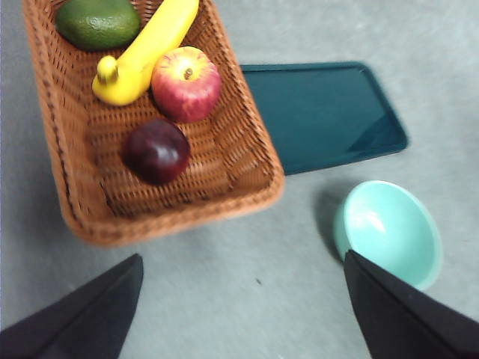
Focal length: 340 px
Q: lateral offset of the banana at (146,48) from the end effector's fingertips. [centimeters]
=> Left 10.2 centimeters
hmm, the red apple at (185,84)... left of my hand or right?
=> Left
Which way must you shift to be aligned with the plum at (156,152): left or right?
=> Left
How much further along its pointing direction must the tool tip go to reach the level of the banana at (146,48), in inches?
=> 10.5 inches
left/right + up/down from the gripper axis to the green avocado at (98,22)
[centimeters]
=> Left 14.9 centimeters; up 9.9 centimeters
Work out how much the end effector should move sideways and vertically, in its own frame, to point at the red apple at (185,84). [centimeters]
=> Left 5.8 centimeters; up 4.3 centimeters
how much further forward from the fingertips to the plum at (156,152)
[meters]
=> 0.180 meters
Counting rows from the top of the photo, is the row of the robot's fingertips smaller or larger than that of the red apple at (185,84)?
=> Larger
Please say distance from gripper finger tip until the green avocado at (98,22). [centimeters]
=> 32.5 centimeters
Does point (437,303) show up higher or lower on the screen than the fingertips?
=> Lower
